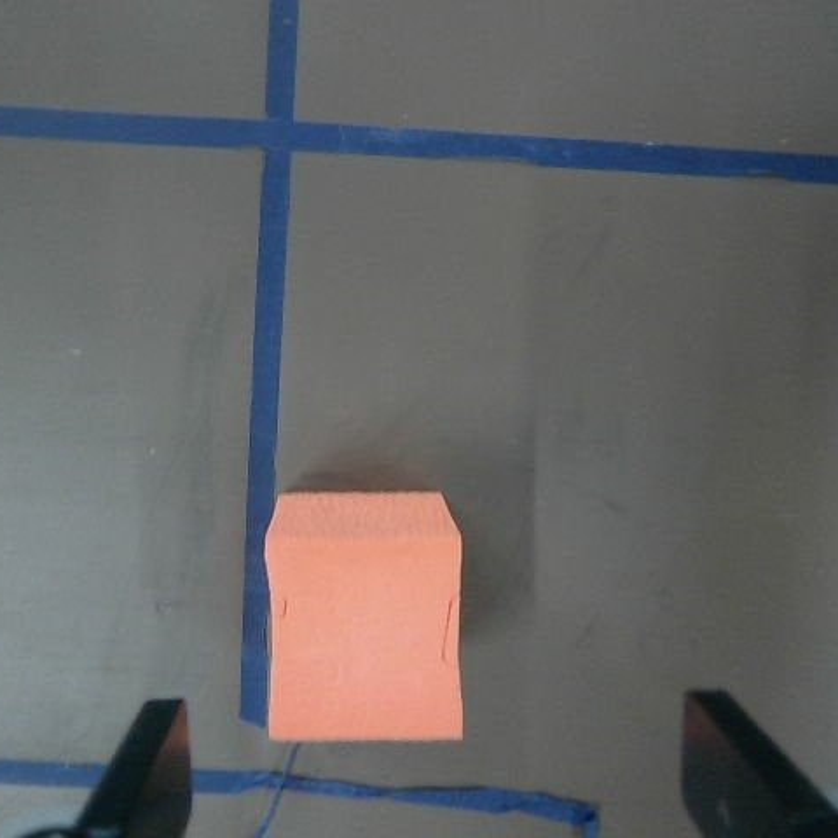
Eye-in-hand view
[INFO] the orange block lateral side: left
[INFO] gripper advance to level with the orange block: 8.5 centimeters
